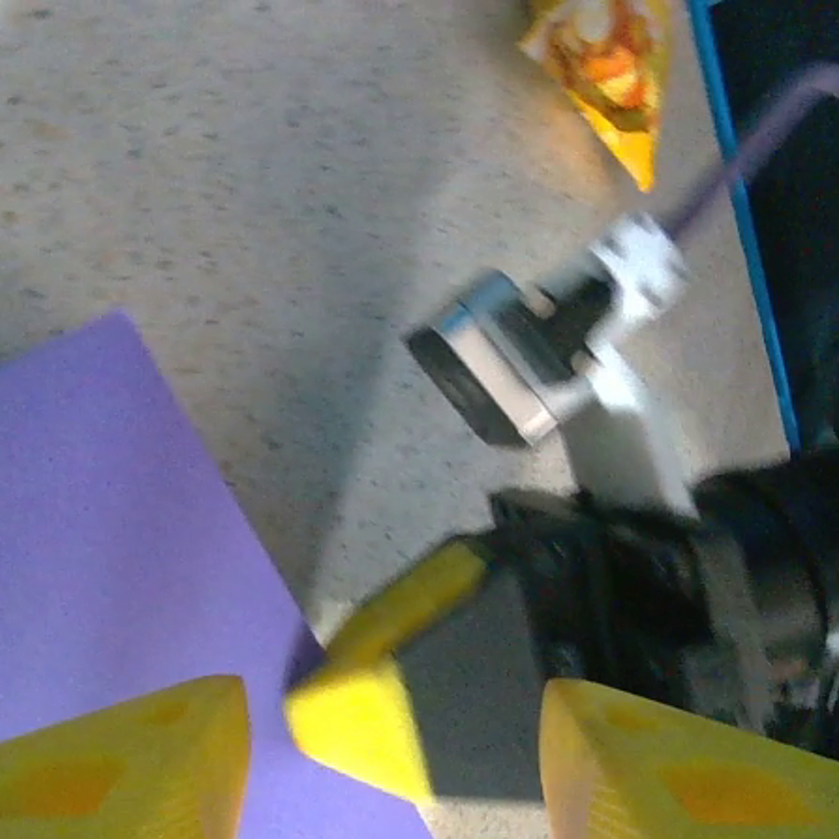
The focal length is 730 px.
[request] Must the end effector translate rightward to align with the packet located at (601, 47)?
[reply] Yes.
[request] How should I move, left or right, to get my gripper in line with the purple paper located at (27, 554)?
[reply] left
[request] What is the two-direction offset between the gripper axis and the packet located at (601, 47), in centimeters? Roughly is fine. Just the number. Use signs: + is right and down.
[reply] 9, -9
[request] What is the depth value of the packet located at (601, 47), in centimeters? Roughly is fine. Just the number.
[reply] 32
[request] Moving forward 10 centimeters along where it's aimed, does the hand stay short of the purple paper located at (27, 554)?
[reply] No.
